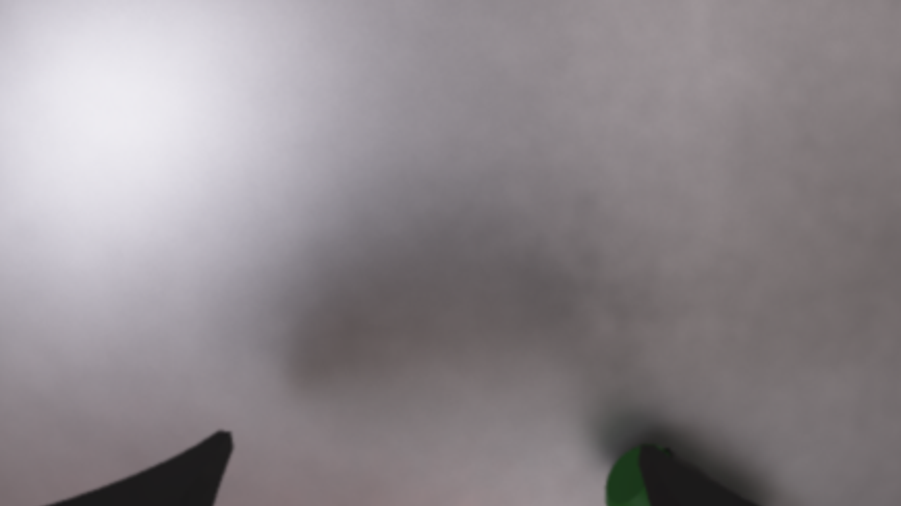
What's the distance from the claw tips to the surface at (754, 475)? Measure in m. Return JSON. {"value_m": 0.111}
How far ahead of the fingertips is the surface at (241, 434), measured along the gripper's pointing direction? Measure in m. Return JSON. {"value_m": 0.021}
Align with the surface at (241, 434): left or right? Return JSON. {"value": "left"}
